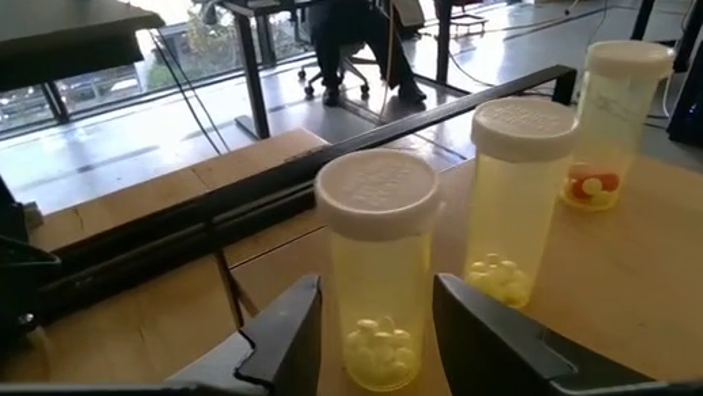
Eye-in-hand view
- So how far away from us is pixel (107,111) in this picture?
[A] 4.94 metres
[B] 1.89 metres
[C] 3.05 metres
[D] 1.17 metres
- C
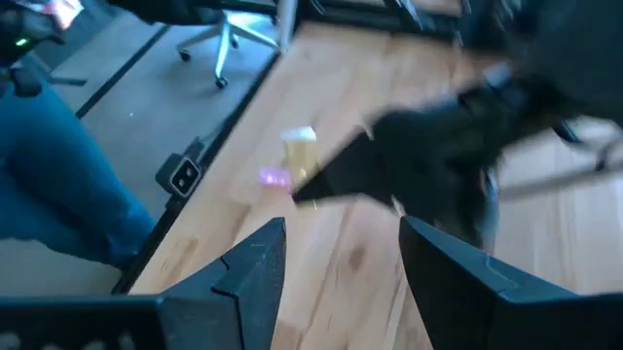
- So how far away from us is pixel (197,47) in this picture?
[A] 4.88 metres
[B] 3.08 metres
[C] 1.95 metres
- C
